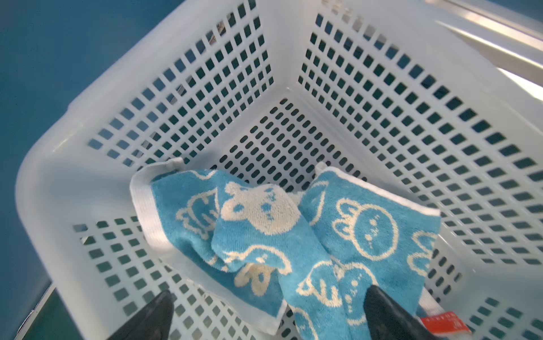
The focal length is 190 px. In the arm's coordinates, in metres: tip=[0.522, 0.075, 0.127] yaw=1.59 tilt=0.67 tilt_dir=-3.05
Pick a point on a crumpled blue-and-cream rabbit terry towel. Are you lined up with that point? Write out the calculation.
Crumpled blue-and-cream rabbit terry towel: at (264, 235)
Spot straight below the gripper: (270, 265)
Error right in the image ≈ -0.005 m
Error up in the image ≈ 0.022 m
Image right, in the arm's axes = (cos(yaw), sin(yaw)) = (cos(1.59), sin(1.59)) = (-0.019, 1.000)
Image up, in the arm's axes = (-sin(yaw), cos(yaw)) = (-1.000, -0.019)
Move = error right · image right + error up · image up = -0.005 · (-0.019, 1.000) + 0.022 · (-1.000, -0.019) = (-0.022, -0.005) m
Target = tip + move = (0.522, 0.075) + (-0.022, -0.005) = (0.500, 0.070) m
Length of the move = √((-0.022)² + (-0.005)²) = 0.023 m
Lined up (within 0.02 m)? 0.023 ≥ 0.02, so no
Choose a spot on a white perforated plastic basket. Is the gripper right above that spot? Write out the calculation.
White perforated plastic basket: at (382, 88)
Spot straight below the gripper: (270, 265)
Error right in the image ≈ 0.096 m
Error up in the image ≈ 0.136 m
Image right, in the arm's axes = (cos(yaw), sin(yaw)) = (cos(1.59), sin(1.59)) = (-0.019, 1.000)
Image up, in the arm's axes = (-sin(yaw), cos(yaw)) = (-1.000, -0.019)
Move = error right · image right + error up · image up = 0.096 · (-0.019, 1.000) + 0.136 · (-1.000, -0.019) = (-0.138, 0.093) m
Target = tip + move = (0.522, 0.075) + (-0.138, 0.093) = (0.384, 0.168) m
Length of the move = √((-0.138)² + 0.093²) = 0.166 m
Lined up (within 0.02 m)? 0.166 ≥ 0.02, so no
